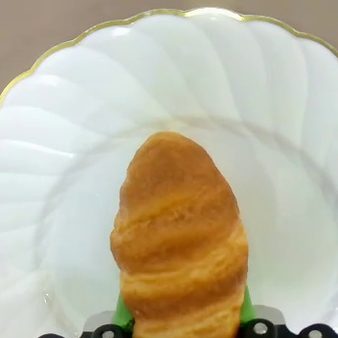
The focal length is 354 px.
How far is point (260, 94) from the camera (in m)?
0.116
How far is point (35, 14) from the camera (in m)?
0.121
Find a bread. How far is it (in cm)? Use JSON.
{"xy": [182, 264], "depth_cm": 10.2}
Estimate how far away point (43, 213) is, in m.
0.141
